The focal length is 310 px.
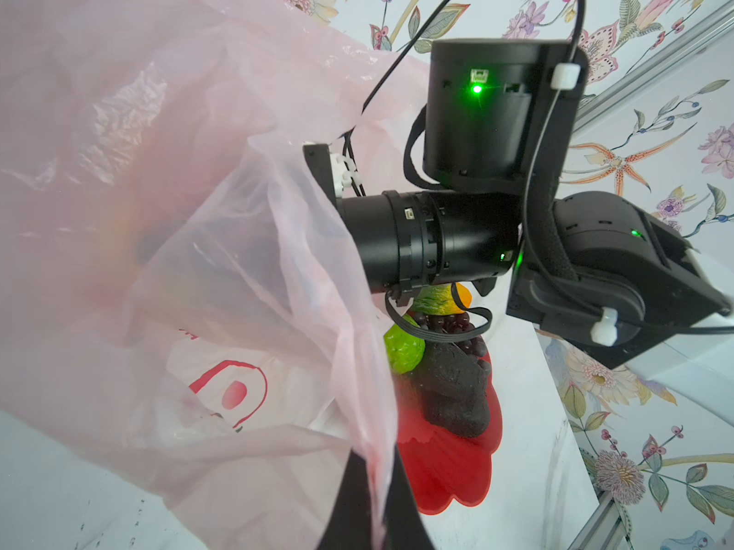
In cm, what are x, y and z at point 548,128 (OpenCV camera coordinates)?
(7.6, -5.8, 12.6)

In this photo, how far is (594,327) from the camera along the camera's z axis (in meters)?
0.143

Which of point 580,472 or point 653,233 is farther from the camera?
point 580,472

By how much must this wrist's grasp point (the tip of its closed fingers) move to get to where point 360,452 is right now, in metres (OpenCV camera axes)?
(-0.004, -0.005, -0.014)

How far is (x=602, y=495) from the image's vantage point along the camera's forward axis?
2.085 feet

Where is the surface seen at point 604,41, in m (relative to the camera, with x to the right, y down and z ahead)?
(0.460, -0.424, 0.575)

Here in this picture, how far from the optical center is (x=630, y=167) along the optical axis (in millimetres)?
654

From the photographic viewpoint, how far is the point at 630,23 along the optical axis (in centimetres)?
55.1

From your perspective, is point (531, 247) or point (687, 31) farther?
point (687, 31)

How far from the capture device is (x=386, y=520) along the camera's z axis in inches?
2.49

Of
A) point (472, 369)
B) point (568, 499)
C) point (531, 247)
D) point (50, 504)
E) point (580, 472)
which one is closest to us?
point (531, 247)

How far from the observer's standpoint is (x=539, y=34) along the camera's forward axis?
54.6 centimetres

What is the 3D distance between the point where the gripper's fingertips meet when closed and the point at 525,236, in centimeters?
11.0

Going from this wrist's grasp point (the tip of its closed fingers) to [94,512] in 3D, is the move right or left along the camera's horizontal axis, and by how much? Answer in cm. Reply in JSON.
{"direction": "left", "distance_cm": 17.4}

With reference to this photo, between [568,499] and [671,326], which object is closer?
[671,326]

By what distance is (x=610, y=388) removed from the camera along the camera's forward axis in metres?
0.653

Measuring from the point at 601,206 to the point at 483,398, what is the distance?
0.912 feet

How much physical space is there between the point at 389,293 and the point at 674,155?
78.5 cm

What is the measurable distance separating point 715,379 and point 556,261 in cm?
9.2

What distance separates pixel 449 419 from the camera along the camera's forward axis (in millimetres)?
364

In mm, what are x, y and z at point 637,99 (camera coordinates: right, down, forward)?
(596, -361, 654)

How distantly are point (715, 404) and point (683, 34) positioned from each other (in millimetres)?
803

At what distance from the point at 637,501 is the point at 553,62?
844 millimetres

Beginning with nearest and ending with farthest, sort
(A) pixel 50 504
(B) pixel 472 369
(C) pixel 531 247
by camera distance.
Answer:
1. (C) pixel 531 247
2. (A) pixel 50 504
3. (B) pixel 472 369

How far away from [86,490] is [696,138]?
983mm

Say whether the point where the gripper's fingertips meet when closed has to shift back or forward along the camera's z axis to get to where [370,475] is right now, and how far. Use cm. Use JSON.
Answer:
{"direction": "back", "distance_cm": 2.1}

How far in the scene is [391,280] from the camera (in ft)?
0.541
